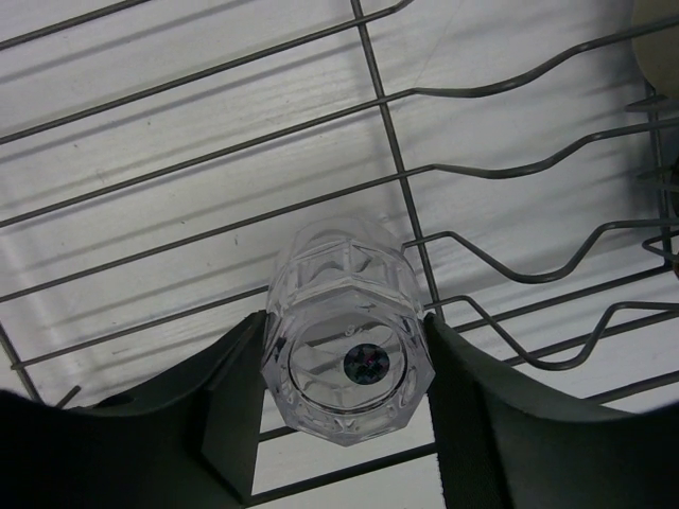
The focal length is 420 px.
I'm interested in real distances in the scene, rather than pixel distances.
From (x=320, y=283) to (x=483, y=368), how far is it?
55 mm

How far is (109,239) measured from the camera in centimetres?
19.7

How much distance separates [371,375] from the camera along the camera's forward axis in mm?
125

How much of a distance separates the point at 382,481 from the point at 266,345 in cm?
16.4

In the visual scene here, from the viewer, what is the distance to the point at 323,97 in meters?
0.186

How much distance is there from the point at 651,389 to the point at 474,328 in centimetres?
11.7

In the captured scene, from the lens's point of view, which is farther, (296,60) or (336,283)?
(296,60)

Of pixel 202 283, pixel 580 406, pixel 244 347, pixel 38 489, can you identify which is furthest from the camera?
pixel 202 283

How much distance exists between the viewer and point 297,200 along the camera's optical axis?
197 mm

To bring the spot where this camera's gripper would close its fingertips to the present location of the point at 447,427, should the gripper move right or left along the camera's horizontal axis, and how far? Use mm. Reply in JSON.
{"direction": "right", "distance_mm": 26}

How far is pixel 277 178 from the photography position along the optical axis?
0.193 meters

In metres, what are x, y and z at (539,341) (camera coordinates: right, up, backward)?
(0.104, -0.044, -0.226)

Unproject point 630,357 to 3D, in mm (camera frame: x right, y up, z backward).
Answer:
(159, -54, -232)

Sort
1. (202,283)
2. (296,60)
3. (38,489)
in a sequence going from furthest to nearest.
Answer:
(202,283) > (296,60) > (38,489)

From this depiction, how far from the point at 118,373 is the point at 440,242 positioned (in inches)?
7.04

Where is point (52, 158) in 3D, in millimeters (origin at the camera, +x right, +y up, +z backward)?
(-133, 46, -186)

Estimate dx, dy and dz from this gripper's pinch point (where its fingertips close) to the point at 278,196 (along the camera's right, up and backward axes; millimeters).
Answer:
(-31, 48, -46)

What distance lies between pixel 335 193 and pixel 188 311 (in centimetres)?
9.4

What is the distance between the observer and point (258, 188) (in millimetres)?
194

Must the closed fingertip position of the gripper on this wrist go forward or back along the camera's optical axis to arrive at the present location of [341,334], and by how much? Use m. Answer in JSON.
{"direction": "back", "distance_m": 0.027}

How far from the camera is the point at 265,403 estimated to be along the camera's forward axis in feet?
0.742

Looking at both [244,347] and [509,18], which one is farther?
[509,18]

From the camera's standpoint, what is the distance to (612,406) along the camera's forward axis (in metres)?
0.240

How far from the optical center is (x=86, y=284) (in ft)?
0.661

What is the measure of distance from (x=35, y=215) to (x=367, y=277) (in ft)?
0.540

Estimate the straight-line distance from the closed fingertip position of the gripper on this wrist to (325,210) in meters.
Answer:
0.065

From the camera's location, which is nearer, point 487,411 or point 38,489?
point 38,489
